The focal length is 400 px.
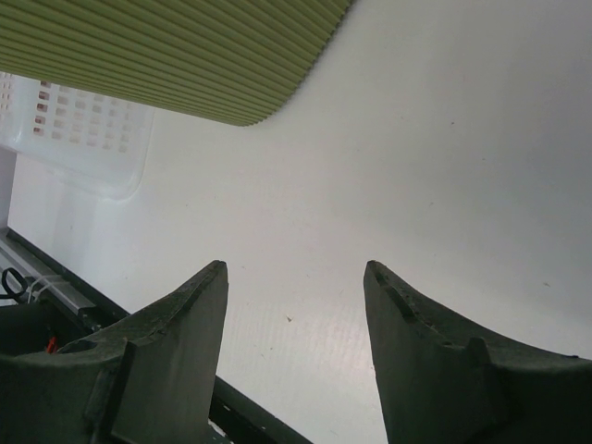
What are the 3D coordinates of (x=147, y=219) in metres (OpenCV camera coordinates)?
(-0.144, -0.002, 0.387)

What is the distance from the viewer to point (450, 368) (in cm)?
6.7

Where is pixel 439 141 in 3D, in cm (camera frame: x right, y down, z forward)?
(7.7, -4.3, 21.2)

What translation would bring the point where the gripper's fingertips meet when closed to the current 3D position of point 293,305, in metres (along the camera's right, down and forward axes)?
(-0.002, 0.040, 0.121)

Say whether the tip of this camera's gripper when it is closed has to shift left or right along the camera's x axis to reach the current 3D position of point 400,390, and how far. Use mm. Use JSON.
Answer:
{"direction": "right", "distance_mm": 26}

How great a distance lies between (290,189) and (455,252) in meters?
0.118

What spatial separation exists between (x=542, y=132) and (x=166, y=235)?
0.303 meters

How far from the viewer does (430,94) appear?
217 millimetres

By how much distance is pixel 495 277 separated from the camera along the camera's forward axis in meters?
0.192

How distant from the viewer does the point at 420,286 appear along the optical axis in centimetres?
21.6

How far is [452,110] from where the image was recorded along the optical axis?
20.9 cm

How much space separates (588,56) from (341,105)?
12.8cm

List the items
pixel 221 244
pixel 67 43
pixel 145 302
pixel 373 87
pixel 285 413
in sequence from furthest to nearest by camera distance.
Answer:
1. pixel 145 302
2. pixel 221 244
3. pixel 285 413
4. pixel 373 87
5. pixel 67 43

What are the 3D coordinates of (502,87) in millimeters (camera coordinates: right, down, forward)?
(102, -66, 194)

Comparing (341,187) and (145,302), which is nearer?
(341,187)

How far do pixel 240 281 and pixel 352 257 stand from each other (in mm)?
100

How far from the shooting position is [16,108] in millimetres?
337

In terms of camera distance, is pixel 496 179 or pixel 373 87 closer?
pixel 496 179

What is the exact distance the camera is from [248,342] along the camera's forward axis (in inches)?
11.64

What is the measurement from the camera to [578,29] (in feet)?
0.574

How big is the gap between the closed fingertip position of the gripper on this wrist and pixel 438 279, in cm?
9.8

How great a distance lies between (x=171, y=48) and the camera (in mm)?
197

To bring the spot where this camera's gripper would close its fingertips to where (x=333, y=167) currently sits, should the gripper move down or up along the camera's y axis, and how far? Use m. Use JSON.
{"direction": "up", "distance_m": 0.051}

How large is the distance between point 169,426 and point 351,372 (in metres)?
0.176

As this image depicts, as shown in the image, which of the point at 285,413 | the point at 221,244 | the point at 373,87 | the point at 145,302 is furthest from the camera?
the point at 145,302

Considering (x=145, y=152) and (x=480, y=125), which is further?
(x=145, y=152)

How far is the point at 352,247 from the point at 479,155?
8.8 cm
